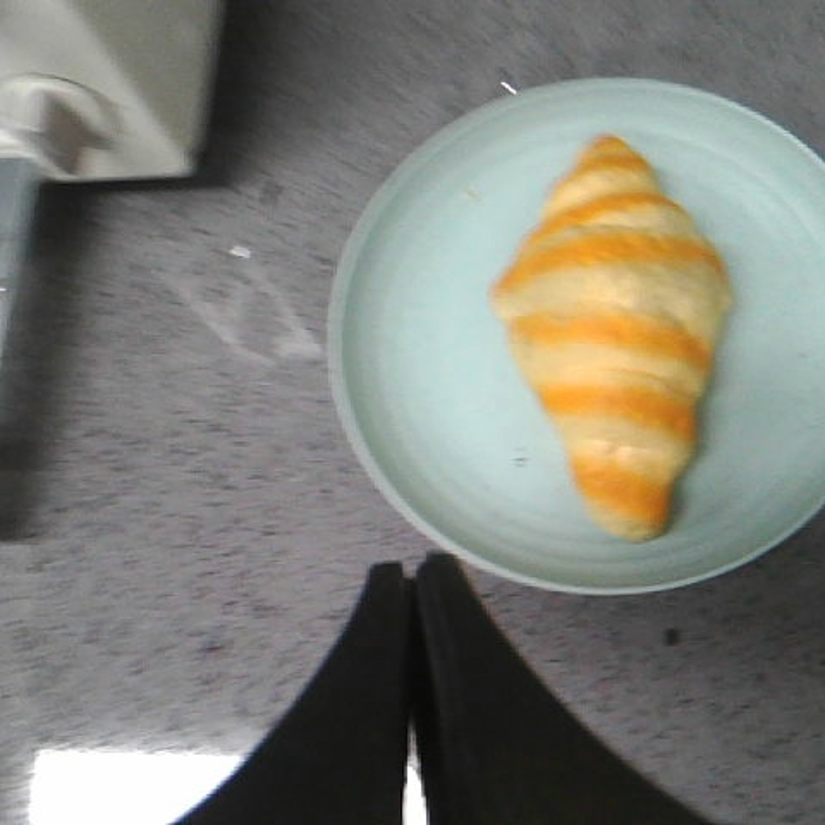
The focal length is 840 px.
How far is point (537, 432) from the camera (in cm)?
32.8
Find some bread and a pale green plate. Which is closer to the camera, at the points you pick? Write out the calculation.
Bread: at (612, 293), depth ≈ 29.1 cm
Pale green plate: at (449, 430), depth ≈ 33.3 cm
Compare the depths: 29.1 < 33.3
Closer to the camera: bread
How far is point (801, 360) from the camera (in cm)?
31.8
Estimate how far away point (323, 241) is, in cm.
37.1
